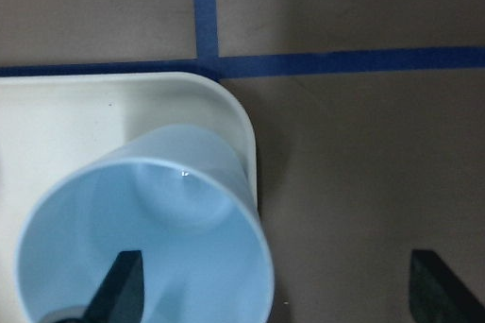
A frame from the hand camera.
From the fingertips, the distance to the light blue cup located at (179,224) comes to 6.9 cm.
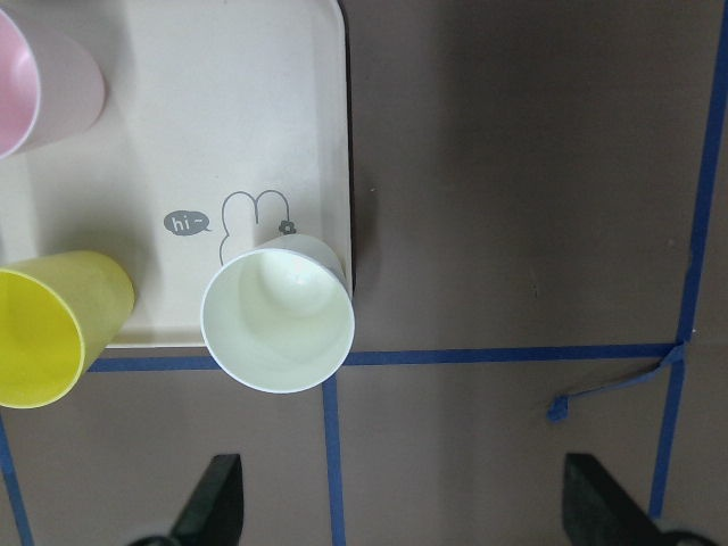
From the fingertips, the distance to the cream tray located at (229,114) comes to 23.5 cm.
